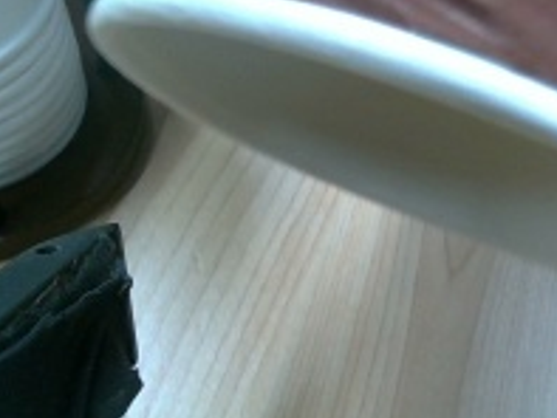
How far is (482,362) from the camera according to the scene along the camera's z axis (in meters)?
0.185

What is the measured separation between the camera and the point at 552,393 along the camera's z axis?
18.1cm

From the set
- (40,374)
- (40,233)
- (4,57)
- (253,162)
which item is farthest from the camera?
(253,162)

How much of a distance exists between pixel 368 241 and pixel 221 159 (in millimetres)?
59

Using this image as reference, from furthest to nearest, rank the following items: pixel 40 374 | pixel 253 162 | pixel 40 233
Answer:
pixel 253 162
pixel 40 233
pixel 40 374

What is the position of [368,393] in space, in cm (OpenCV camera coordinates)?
(2.7, 5.5, 17.8)

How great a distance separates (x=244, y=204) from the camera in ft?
0.690

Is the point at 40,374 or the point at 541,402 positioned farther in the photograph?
the point at 541,402

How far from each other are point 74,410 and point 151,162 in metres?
0.145

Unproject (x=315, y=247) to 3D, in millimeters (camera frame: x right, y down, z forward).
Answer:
(13, 13, 203)

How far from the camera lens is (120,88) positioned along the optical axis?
0.218 meters

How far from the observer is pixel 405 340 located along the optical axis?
0.188m

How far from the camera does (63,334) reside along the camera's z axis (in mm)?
77

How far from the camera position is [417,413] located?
17.6cm

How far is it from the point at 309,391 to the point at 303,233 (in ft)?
0.175

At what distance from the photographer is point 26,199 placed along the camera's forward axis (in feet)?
0.632

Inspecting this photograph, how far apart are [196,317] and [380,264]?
0.061 meters

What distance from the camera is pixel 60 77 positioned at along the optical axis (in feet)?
0.614

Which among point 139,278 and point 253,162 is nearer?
point 139,278

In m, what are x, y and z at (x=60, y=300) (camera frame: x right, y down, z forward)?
(-0.026, 0.011, 0.079)

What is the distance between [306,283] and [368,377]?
3.5 centimetres

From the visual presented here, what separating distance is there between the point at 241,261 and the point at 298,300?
22 millimetres

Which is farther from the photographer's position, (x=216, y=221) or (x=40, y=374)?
(x=216, y=221)
